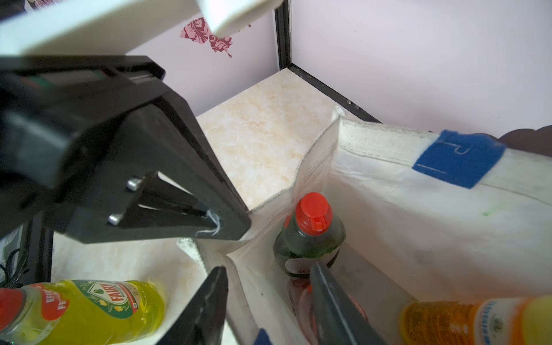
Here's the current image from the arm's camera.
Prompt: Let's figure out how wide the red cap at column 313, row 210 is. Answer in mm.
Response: 30 millimeters

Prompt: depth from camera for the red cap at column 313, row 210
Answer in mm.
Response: 154 millimeters

